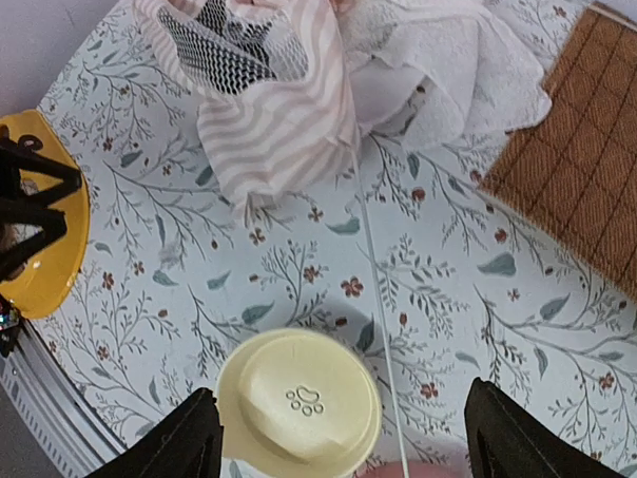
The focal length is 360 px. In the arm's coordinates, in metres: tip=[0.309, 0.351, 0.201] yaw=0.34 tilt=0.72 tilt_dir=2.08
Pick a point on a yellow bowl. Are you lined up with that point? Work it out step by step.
Yellow bowl: at (298, 403)
Spot straight below the gripper: (378, 351)
Error right in the image ≈ -0.062 m
Error up in the image ≈ -0.042 m
Image right, in the arm's axes = (cos(yaw), sin(yaw)) = (cos(0.34), sin(0.34)) = (0.943, 0.333)
Image up, in the arm's axes = (-sin(yaw), cos(yaw)) = (-0.333, 0.943)
Move = error right × image right + error up × image up = -0.062 × (0.943, 0.333) + (-0.042) × (-0.333, 0.943) = (-0.044, -0.060) m
New position = tip + move = (0.309, 0.351) + (-0.044, -0.060) = (0.265, 0.291) m
Length of the move = √((-0.044)² + (-0.060)²) = 0.074 m
Lined up (within 0.02 m)? 0.074 ≥ 0.02, so no
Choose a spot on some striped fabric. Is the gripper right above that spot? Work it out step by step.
Striped fabric: at (249, 39)
Spot straight below the gripper: (378, 351)
Error right in the image ≈ -0.088 m
Error up in the image ≈ 0.248 m
Image right, in the arm's axes = (cos(yaw), sin(yaw)) = (cos(0.34), sin(0.34)) = (0.943, 0.333)
Image up, in the arm's axes = (-sin(yaw), cos(yaw)) = (-0.333, 0.943)
Move = error right × image right + error up × image up = -0.088 × (0.943, 0.333) + 0.248 × (-0.333, 0.943) = (-0.166, 0.205) m
New position = tip + move = (0.309, 0.351) + (-0.166, 0.205) = (0.143, 0.556) m
Length of the move = √((-0.166)² + 0.205²) = 0.264 m
Lined up (within 0.02 m)? 0.264 ≥ 0.02, so no
